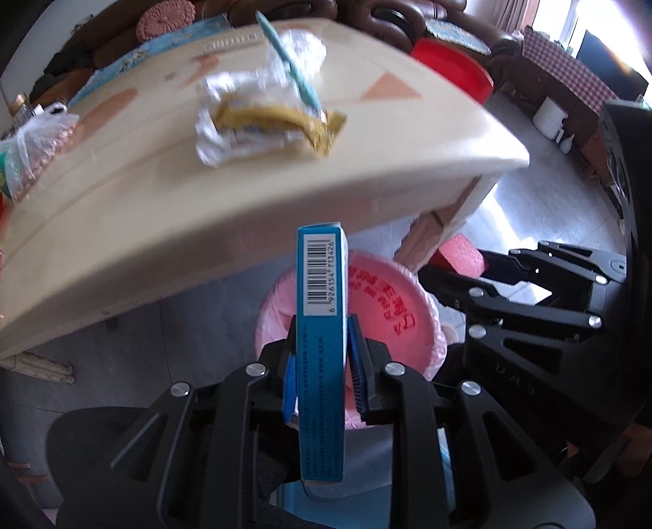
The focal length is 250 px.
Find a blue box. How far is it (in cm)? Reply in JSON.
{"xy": [322, 326], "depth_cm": 9.2}
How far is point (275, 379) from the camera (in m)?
0.076
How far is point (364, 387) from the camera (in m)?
0.073
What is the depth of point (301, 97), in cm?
19.9
